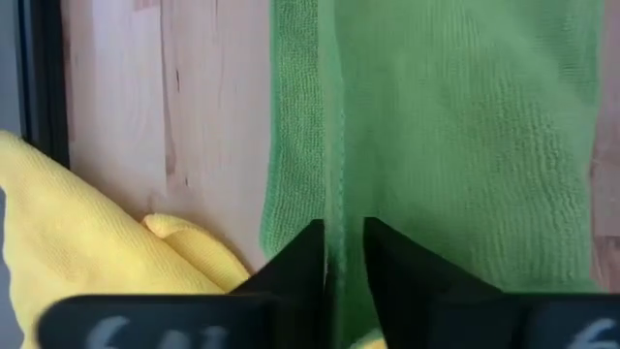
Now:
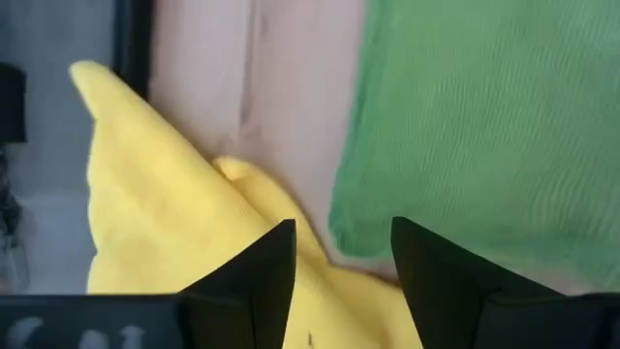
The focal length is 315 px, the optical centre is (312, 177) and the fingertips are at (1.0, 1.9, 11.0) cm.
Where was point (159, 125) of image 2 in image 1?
[79, 191]
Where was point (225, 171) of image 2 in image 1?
[154, 229]
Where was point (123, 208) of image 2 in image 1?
[47, 284]
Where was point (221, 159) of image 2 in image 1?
[149, 218]
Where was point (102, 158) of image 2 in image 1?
[18, 234]
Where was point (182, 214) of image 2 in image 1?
[115, 281]
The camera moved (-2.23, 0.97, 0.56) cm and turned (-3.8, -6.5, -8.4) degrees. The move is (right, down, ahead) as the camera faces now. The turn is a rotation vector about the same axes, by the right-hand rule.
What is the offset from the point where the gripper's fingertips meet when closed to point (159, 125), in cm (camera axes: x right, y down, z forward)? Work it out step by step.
In image 1: (79, 191)
Lens distortion: small
Without the rotation = (79, 191) rotated by (3.8, 6.5, 8.4) degrees = (131, 141)
Disparity in x = 131 - 159 = -28 px
Pixels from centre = 131 - 312 = -181 px
Depth = (focal length * move right - pixels from centre * move ahead) / disparity = (315 * (-2.23) - (-181) * 0.56) / (-28) = (-702.45 - (-101.36)) / (-28) = -601.09 / (-28) = 21.5 cm
Right of the camera: about -10.6 cm
Down from the camera: about -3.6 cm
Offset = (right, down, depth) - fingertips = (-10.6, -3.6, 21.5) - (1.0, 1.9, 11.0) = (-11.6, -5.5, 10.5) cm
Is that point where the fingertips would close? no
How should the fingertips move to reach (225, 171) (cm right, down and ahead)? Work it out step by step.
In image 1: (154, 229)
Lens distortion: small
Without the rotation = (154, 229) rotated by (3.8, 6.5, 8.4) degrees = (193, 186)
Disparity in x = 193 - 225 = -32 px
Pixels from centre = 193 - 312 = -119 px
Depth = (focal length * move right - pixels from centre * move ahead) / disparity = (315 * (-2.23) - (-119) * 0.56) / (-32) = (-702.45 - (-66.64)) / (-32) = -635.81 / (-32) = 19.9 cm
Right of the camera = (x - centre x) * depth / focal length = (225 - 312) * 19.9 / 315 = -5.5 cm
Down from the camera = (y - centre y) * depth / focal length = (171 - 177) * 19.9 / 315 = -0.4 cm
Offset = (right, down, depth) - fingertips = (-5.5, -0.4, 19.9) - (1.0, 1.9, 11.0) = (-6.5, -2.3, 8.9) cm
Is that point where the fingertips would close? no
